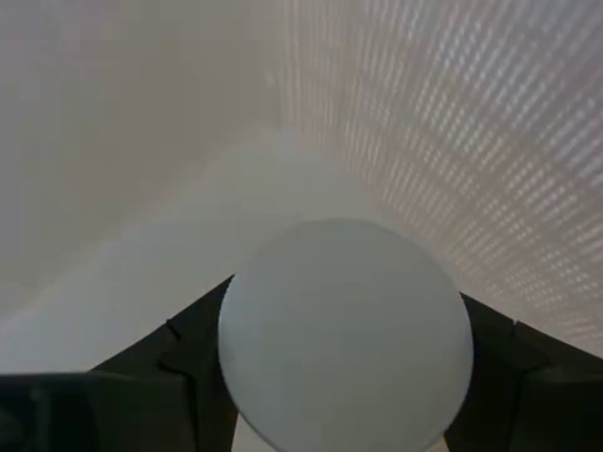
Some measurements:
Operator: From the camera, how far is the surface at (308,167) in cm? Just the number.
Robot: 22.6
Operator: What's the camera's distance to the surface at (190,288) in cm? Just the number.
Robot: 20.3
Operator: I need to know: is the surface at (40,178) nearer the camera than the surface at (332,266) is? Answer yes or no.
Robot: no
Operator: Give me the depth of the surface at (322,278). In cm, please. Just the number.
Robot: 7.6
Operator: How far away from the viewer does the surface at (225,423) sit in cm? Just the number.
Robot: 7.7
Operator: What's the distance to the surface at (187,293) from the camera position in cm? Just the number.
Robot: 20.2
